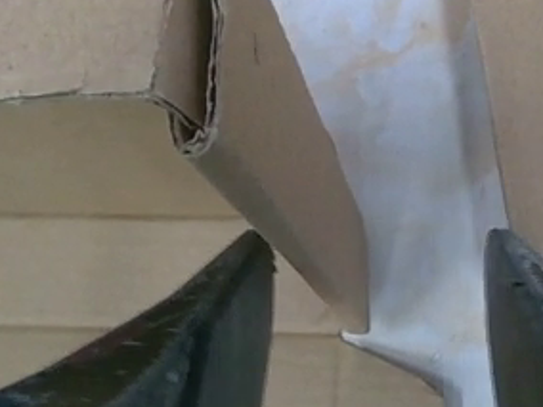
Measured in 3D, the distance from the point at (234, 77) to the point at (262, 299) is 2 inches.
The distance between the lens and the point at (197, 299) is 4 inches.
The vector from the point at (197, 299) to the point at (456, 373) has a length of 4 inches.
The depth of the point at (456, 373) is 8 inches.
